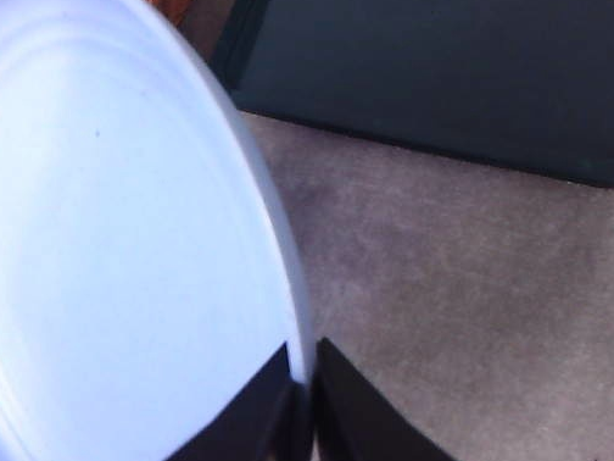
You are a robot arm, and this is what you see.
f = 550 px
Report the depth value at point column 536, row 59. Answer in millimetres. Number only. 292
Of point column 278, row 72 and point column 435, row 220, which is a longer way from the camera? point column 278, row 72
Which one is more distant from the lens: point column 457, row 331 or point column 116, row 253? point column 457, row 331
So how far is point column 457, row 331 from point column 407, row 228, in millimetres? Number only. 59
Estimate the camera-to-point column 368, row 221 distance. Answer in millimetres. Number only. 302
